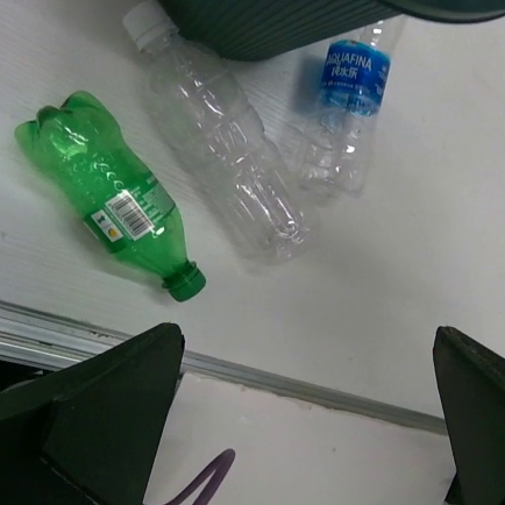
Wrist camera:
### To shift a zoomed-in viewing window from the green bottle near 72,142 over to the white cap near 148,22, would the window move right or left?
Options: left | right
right

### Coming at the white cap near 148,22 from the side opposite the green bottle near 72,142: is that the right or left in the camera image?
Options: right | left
right

